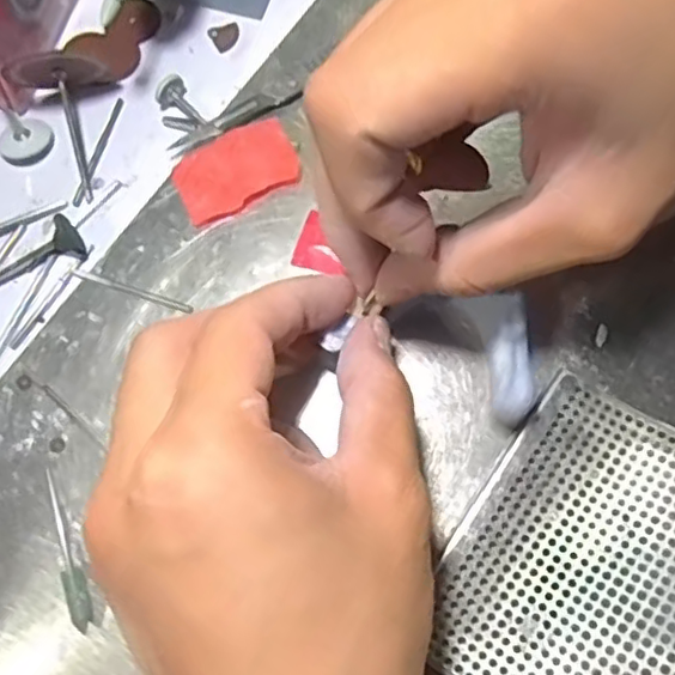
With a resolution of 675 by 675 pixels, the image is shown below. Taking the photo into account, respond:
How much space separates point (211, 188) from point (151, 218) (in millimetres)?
23

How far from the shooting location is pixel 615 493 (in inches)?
8.02

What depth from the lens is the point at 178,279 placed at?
9.64 inches

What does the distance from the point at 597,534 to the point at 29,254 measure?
20.5 cm

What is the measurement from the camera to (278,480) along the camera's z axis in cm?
14.7

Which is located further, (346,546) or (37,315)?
(37,315)

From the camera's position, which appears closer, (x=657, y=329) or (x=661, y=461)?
(x=661, y=461)

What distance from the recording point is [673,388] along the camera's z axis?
22.4 cm

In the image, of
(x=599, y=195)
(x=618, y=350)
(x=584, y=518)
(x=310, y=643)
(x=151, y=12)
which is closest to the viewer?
(x=310, y=643)

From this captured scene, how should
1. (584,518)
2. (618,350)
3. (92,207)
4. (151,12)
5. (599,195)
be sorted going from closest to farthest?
(599,195) < (584,518) < (618,350) < (92,207) < (151,12)

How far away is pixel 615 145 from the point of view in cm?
15.7

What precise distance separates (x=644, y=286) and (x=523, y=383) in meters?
0.065

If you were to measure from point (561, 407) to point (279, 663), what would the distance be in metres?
0.123

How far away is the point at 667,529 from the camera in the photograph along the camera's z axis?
0.638 ft

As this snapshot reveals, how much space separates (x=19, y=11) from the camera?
0.255 metres

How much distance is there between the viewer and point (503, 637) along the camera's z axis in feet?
0.636

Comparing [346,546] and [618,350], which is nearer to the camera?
[346,546]

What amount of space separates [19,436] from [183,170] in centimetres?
10.6

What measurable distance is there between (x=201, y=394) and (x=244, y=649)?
0.054 meters

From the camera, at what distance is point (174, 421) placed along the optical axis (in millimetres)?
151

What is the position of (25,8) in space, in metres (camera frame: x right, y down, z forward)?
(-0.106, -0.111, 0.255)

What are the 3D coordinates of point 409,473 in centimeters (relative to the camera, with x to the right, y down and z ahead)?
(1.8, 3.4, 17.2)

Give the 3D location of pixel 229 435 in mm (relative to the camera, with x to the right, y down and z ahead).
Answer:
(-23, 21, 148)
